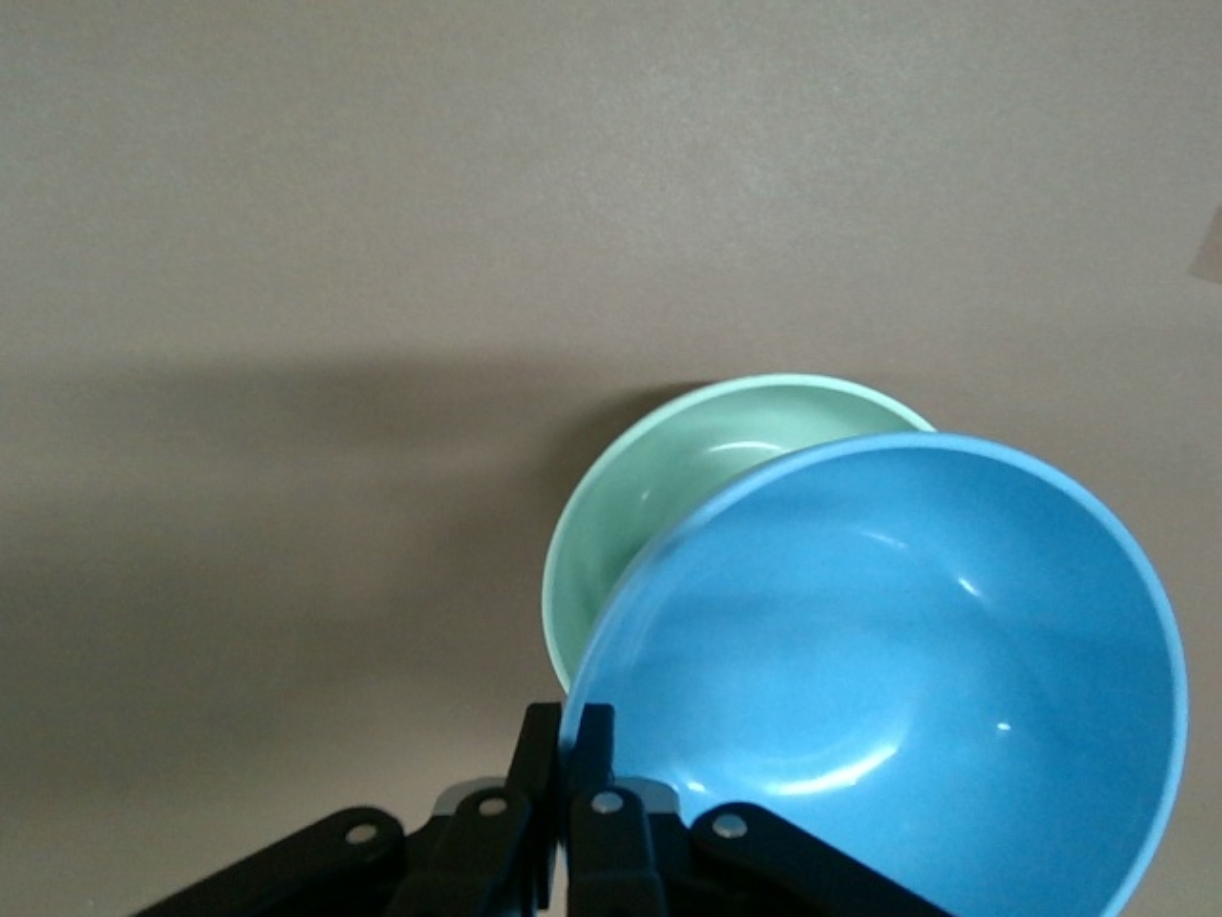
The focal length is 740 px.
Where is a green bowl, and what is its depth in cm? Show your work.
Pixel: (690, 447)
Endpoints: (542, 598), (847, 381)
Apparent size = sqrt((847 - 542)^2 + (598 - 381)^2) = 374 px
Physical size ≈ 10.9 cm
Distance from the camera = focal length * physical size / apparent size = 740 * 10.9 / 374 = 21.6 cm
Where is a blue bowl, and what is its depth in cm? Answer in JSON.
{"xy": [905, 644], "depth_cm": 17.6}
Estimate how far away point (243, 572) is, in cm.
25.9
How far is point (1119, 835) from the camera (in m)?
0.150
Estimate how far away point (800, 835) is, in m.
0.107
